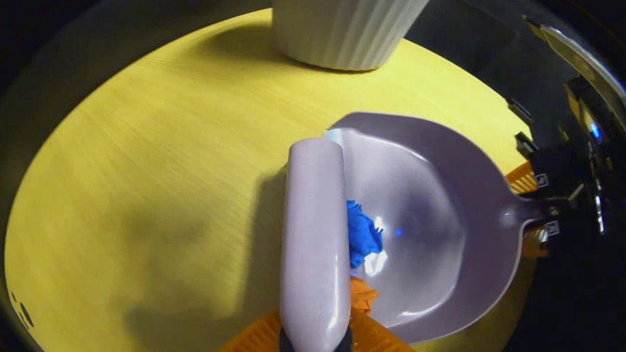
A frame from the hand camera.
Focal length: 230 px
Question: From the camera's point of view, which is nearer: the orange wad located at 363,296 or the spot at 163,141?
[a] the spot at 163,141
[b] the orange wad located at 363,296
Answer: b

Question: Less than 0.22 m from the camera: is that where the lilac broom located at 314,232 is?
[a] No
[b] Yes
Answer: b

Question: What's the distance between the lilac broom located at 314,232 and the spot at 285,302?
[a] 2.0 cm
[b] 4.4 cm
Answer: b

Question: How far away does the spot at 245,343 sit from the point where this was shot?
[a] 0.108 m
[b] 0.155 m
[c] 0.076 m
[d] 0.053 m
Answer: c

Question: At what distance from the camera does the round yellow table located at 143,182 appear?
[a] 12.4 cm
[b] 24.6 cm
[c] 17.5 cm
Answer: c

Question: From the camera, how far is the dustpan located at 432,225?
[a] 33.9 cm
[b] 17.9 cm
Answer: b

